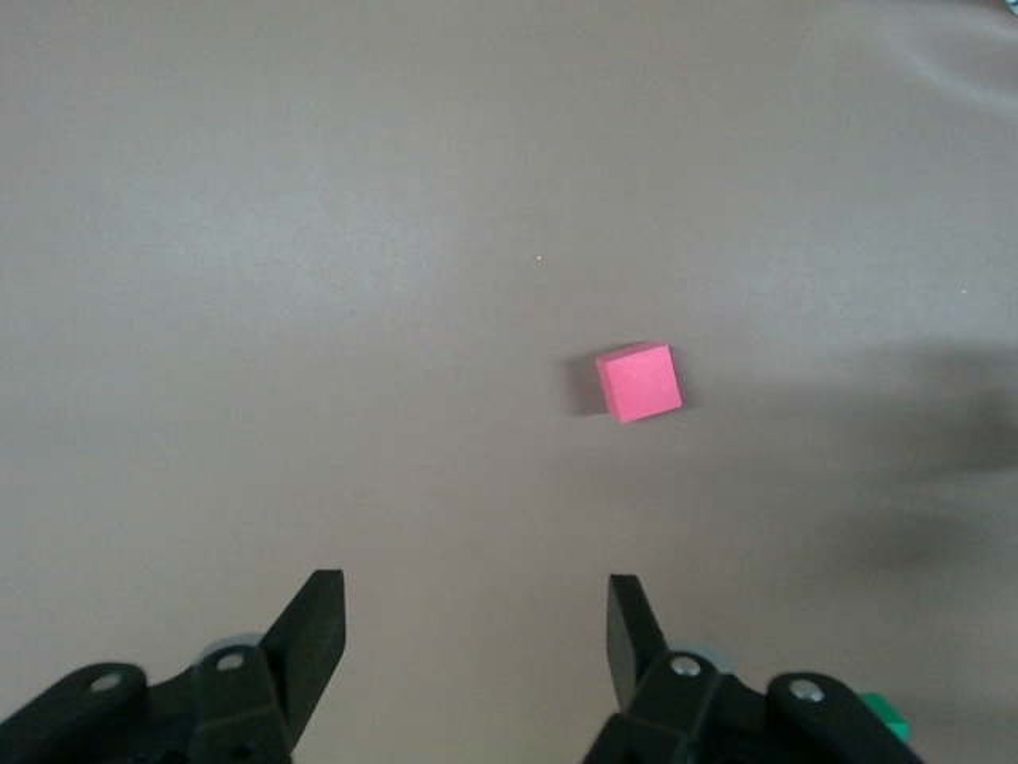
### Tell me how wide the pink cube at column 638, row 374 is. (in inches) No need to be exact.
Approximately 3 in

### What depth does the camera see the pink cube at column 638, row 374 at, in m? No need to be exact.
Approximately 0.57 m

